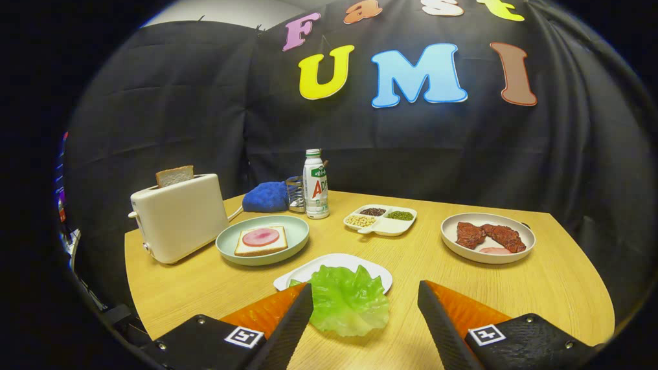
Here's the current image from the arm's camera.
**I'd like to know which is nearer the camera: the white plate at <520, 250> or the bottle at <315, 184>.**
the white plate

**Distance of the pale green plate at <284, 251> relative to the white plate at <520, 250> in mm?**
432 mm

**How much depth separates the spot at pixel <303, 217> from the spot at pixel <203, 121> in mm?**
454 mm

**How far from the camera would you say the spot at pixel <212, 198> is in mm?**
438 mm

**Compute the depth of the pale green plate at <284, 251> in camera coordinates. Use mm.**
344 mm

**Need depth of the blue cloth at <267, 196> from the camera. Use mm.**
646 mm

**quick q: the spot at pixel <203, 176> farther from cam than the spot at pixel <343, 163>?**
no

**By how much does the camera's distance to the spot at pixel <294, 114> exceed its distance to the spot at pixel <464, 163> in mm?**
411 mm

